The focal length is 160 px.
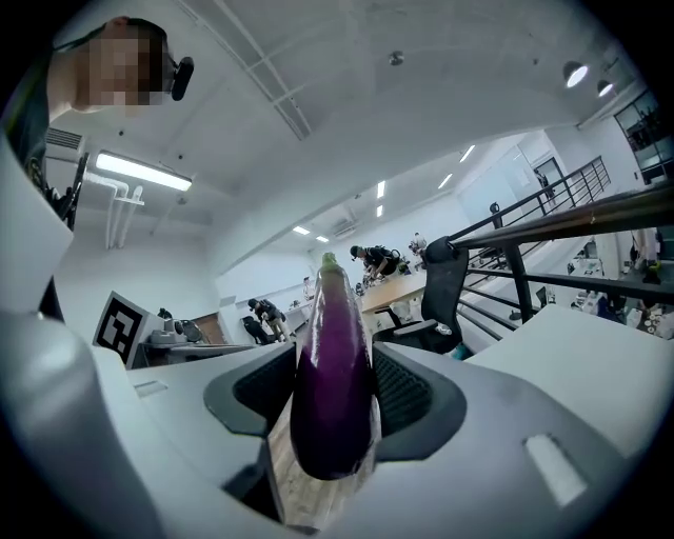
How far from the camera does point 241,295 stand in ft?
10.683

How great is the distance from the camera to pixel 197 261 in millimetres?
2605

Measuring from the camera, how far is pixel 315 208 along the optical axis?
7.360 feet

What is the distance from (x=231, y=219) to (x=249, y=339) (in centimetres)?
249.8

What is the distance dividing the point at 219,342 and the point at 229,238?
201.9 centimetres

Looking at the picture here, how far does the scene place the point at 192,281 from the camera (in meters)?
2.377

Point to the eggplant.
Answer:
(334, 384)

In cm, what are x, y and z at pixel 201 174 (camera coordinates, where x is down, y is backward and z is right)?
(-140.5, -181.4, -206.9)

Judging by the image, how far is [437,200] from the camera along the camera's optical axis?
5.236 m

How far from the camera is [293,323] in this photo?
492.2cm

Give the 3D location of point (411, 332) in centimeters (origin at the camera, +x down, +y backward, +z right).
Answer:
(34.7, -73.0, 39.0)

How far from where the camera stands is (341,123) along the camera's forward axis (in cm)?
203.5

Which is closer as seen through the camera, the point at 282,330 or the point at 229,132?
the point at 229,132

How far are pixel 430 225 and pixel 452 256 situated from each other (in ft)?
17.945

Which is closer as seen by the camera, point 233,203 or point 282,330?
point 233,203

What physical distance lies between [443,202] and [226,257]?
7130 millimetres

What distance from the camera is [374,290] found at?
2.184 m

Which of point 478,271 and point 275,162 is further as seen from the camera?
point 275,162
